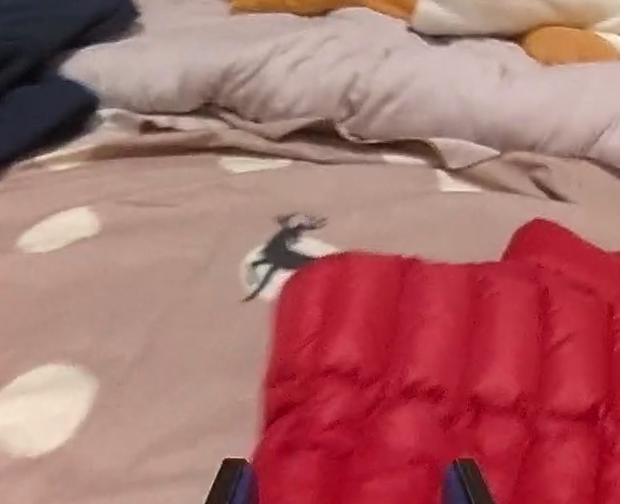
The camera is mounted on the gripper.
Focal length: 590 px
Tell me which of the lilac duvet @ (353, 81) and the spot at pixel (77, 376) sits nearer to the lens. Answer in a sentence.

Out of the lilac duvet @ (353, 81) and the spot at pixel (77, 376), closest to the camera is the spot at pixel (77, 376).

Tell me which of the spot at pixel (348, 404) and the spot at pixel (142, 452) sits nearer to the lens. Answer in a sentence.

Out of the spot at pixel (348, 404) and the spot at pixel (142, 452), closest to the camera is the spot at pixel (348, 404).

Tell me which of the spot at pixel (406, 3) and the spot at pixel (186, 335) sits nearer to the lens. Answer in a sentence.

Out of the spot at pixel (406, 3) and the spot at pixel (186, 335), closest to the camera is the spot at pixel (186, 335).

